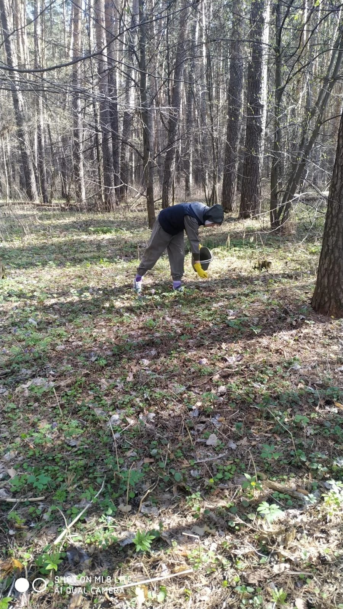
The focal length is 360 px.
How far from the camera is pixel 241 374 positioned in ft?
12.8

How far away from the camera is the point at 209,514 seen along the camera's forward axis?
2.49 metres

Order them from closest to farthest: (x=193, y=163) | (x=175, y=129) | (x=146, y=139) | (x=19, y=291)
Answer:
1. (x=19, y=291)
2. (x=146, y=139)
3. (x=175, y=129)
4. (x=193, y=163)

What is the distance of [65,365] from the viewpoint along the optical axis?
4184 millimetres

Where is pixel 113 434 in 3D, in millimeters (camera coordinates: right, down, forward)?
(-504, 1135, 3156)

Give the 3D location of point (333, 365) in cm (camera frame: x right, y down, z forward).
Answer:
(180, 67, 401)

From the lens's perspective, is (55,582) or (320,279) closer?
(55,582)

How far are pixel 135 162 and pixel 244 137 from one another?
1087cm

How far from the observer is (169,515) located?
2.49m

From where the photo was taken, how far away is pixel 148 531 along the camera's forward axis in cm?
236

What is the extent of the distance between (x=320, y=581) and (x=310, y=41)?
43.4 feet

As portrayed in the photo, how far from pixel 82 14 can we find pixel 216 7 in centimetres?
785

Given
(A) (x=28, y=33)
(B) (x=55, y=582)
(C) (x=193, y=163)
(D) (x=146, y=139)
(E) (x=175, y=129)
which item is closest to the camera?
(B) (x=55, y=582)

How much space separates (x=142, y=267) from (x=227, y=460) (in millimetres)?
3989

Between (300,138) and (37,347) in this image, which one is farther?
(300,138)

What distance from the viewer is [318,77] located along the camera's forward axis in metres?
5.57

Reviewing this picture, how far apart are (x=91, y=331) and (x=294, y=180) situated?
21.0 ft

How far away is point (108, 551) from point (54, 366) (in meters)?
2.28

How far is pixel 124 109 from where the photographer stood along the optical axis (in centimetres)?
784

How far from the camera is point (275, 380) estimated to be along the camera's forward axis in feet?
12.4

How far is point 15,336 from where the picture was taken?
4.82m

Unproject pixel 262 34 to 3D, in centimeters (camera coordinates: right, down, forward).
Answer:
(245, -730, 975)
